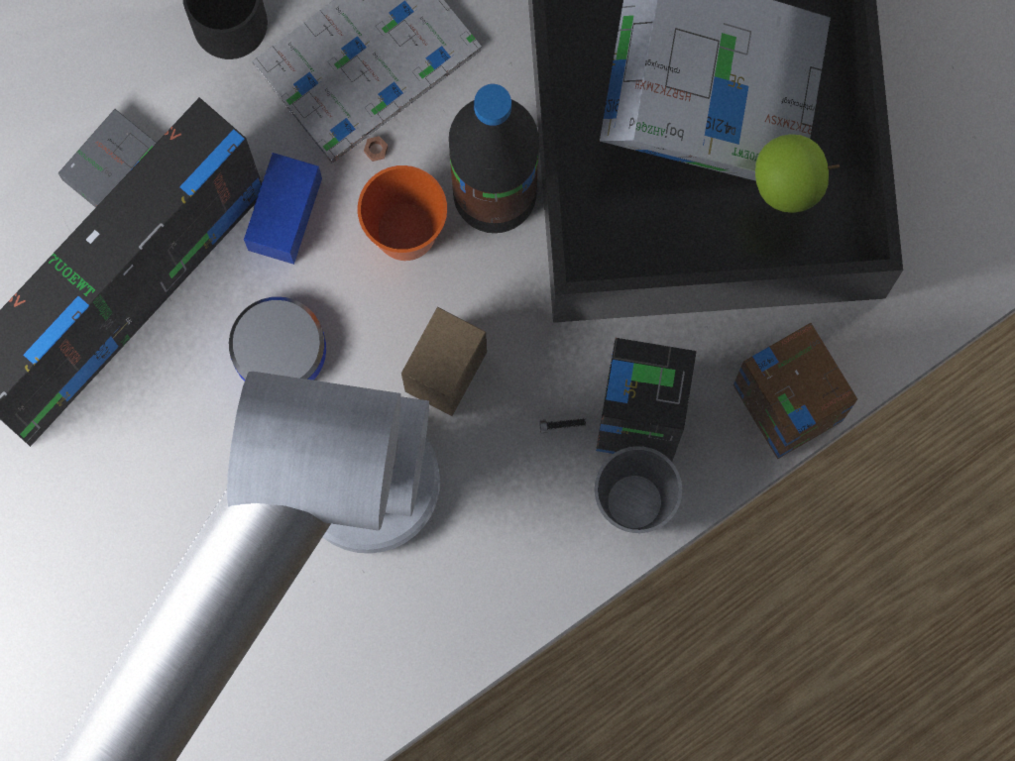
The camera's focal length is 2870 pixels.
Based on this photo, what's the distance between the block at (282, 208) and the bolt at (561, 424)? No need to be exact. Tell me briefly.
About 1 foot, straight-line.
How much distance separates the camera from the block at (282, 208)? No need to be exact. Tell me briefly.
Approximately 8 feet.
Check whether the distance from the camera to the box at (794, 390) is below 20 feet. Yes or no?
Yes
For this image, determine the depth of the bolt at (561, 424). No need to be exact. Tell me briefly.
Around 8 feet.
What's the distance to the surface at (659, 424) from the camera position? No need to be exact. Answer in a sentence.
It's roughly 8 feet from the lens.
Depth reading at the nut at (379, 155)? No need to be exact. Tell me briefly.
Depth: 9 feet.
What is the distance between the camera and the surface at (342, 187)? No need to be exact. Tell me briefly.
9 feet from the camera.
